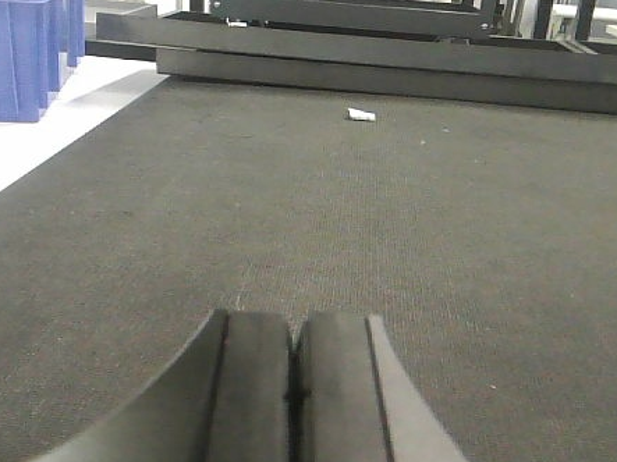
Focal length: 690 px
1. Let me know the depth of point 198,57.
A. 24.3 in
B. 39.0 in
B
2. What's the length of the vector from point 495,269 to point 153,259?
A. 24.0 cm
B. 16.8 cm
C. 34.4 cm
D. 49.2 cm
A
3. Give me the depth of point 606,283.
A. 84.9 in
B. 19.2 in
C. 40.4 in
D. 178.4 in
B
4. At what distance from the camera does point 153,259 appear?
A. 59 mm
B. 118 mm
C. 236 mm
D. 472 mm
D
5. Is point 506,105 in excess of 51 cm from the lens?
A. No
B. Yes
B
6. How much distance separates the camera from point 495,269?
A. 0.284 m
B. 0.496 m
B
